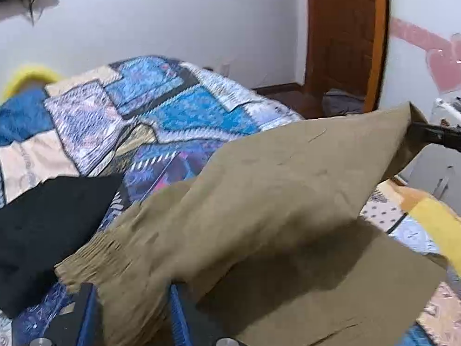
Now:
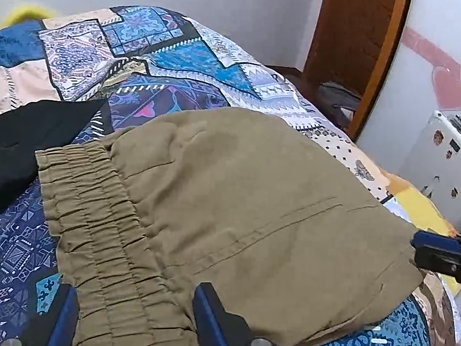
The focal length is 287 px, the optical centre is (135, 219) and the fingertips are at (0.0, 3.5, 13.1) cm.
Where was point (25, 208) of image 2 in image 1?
[64, 297]
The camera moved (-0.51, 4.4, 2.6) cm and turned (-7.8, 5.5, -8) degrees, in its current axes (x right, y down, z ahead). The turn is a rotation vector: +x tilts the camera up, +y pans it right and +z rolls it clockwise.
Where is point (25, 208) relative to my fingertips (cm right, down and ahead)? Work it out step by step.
Match in image 1: (64, 297)
Lens distortion: too large to triangulate
Depth ≈ 27.7 cm
Right of the camera ≈ -11.1 cm
Down from the camera ≈ -1.1 cm
Offset = (right, down, depth) - fingertips = (-11.1, -1.1, 27.7) - (0.0, 3.5, 13.1) = (-11.1, -4.6, 14.6) cm
Between the fingers? no
